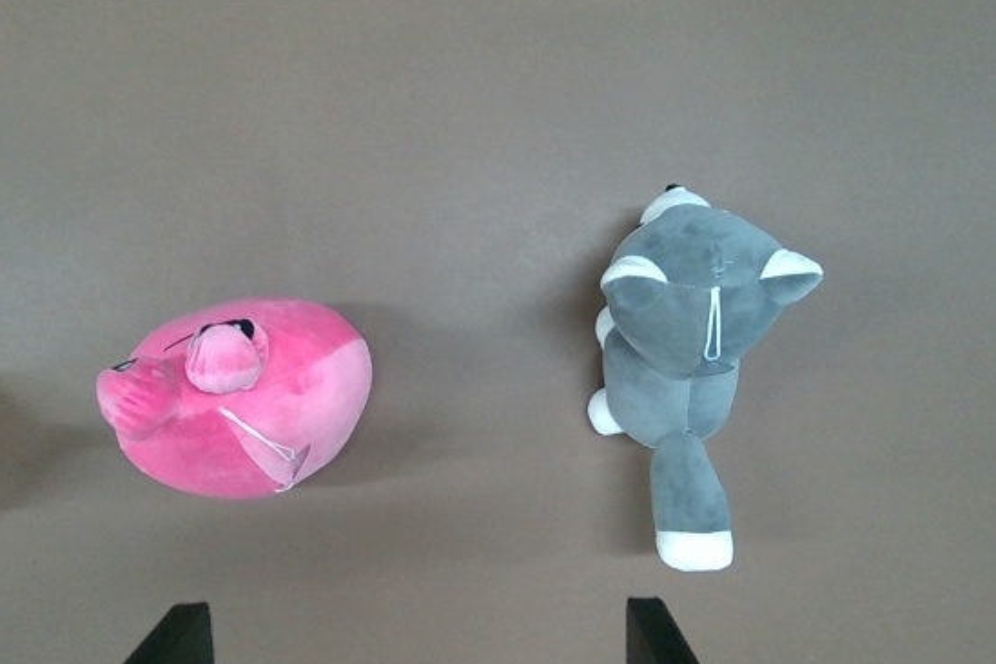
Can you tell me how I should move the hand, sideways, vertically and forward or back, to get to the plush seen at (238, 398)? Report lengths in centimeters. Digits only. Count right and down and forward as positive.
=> (-13.2, 0.0, 28.6)
